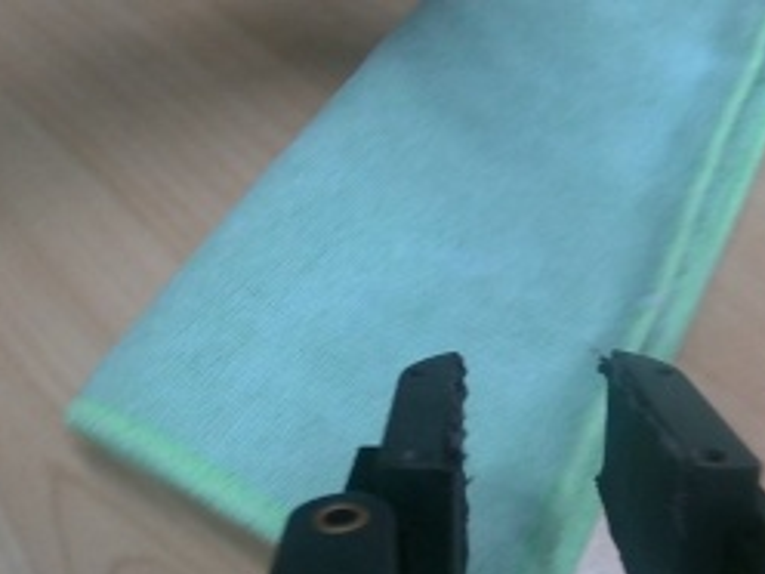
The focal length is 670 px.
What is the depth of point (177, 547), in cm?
15.4
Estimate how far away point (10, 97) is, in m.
0.224
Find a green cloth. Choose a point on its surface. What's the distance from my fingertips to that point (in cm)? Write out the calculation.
Where the fingertips would meet: at (529, 421), depth: about 11.2 cm
Green cloth: at (488, 214), depth: about 19.5 cm
Forward = object depth - fingertip depth = 19.5 - 11.2 = 8.3 cm
Right of the fingertips: about -0.5 cm
Down from the fingertips: about -5.4 cm
Distance = sqrt(forward^2 + right^2 + down^2) = sqrt(8.3^2 + (-0.5)^2 + (-5.4)^2) = 9.9 cm
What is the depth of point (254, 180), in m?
0.207
